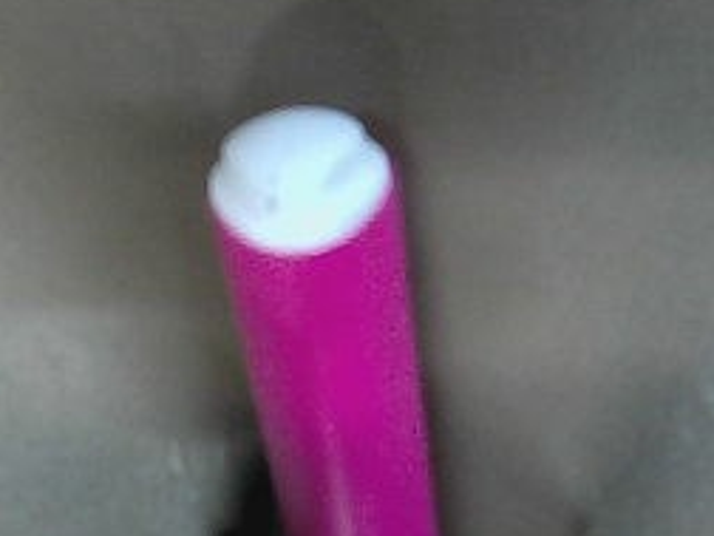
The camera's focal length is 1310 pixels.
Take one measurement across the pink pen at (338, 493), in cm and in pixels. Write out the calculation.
Physical size ≈ 1.5 cm
Endpoints: (283, 505), (430, 475)
Apparent size = √((430 - 283)² + (505 - 475)²) = 150 px
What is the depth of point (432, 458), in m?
0.141
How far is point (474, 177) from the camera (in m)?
0.120
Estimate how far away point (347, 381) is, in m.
0.115
